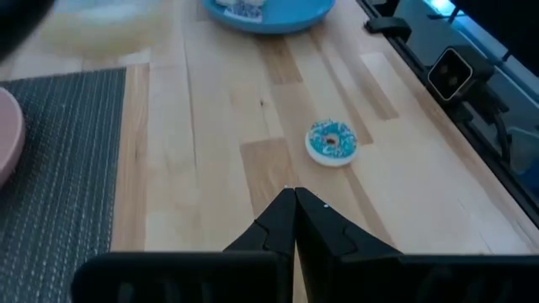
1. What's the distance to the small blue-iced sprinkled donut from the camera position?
Approx. 25.6 centimeters.
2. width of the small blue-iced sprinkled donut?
Approx. 4.7 centimeters.
